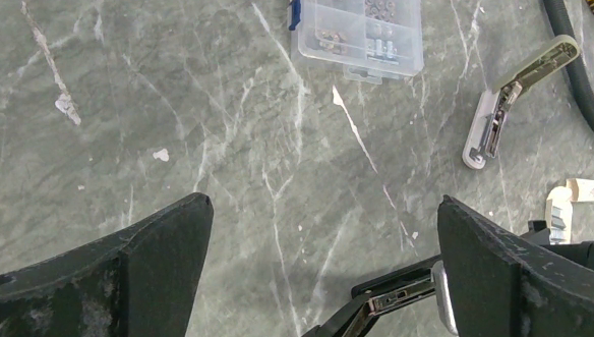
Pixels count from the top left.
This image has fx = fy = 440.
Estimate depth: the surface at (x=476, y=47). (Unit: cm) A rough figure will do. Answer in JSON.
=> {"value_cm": 53}
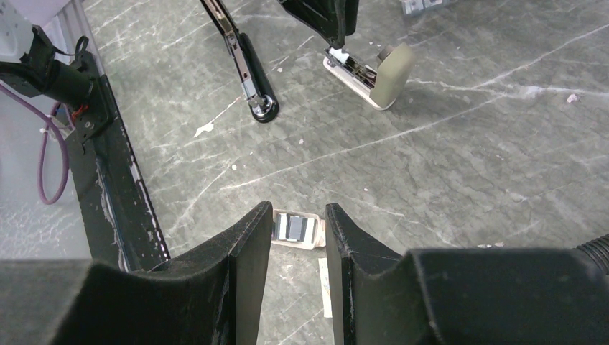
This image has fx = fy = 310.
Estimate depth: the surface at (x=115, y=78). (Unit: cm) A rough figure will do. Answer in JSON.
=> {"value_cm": 55}
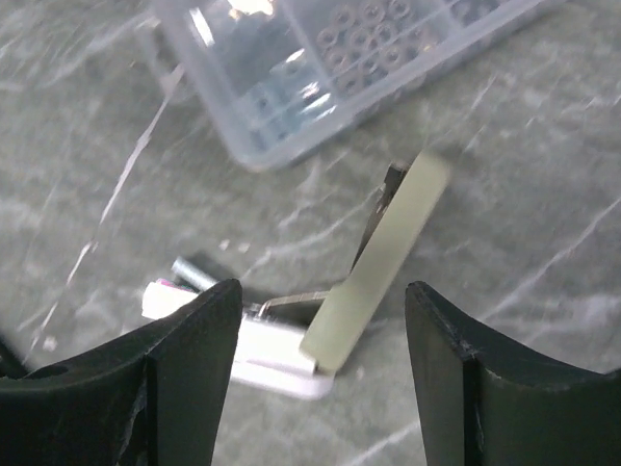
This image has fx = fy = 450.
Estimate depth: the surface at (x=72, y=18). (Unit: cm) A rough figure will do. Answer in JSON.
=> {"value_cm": 26}
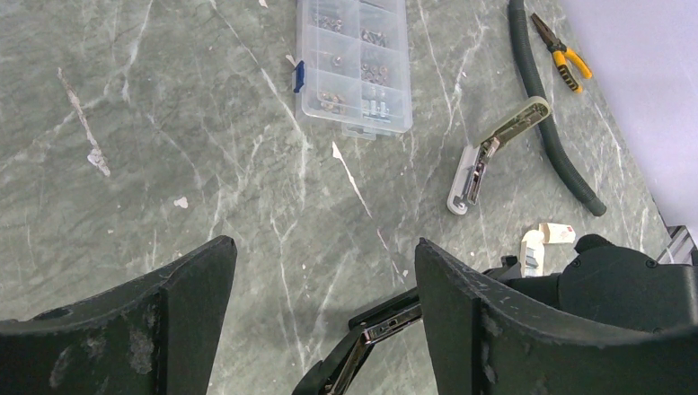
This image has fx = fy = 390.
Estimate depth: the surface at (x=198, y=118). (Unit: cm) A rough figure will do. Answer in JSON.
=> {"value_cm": 38}
